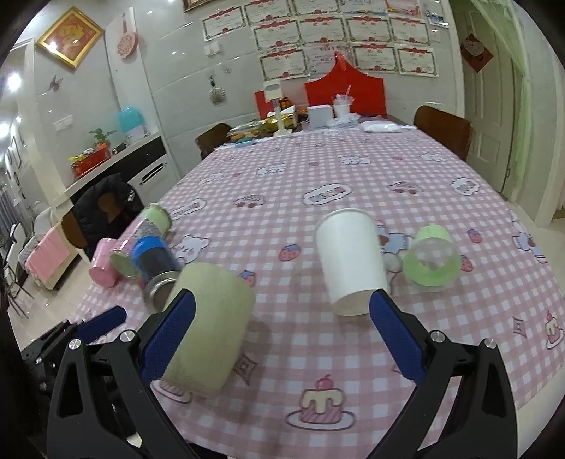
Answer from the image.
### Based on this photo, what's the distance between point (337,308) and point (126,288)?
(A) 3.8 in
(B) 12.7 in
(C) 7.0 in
B

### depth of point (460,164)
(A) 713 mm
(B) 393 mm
B

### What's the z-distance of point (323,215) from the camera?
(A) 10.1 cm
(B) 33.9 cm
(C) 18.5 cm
B

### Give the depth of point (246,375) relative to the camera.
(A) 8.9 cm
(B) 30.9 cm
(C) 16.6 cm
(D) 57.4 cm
C

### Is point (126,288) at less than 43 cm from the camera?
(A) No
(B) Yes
B

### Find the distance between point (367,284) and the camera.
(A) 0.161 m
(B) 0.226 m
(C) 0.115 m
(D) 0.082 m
A

